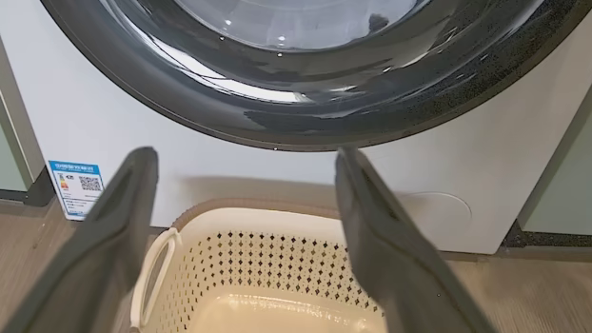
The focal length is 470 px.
- nearest pick (pixel [151, 83], pixel [266, 182]): pixel [151, 83]
- pixel [35, 68] observed depth (inches): 18.3
- depth excess of pixel [233, 181] over pixel [389, 215] (inches): 19.4
